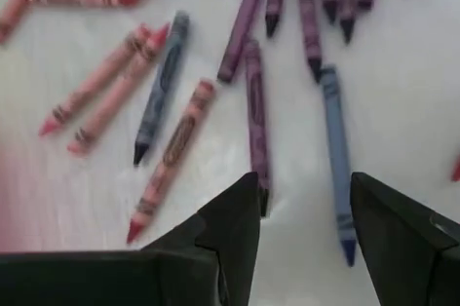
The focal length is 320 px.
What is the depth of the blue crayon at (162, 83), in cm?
18.4
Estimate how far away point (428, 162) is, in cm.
12.3
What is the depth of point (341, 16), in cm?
15.1
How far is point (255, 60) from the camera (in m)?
0.159
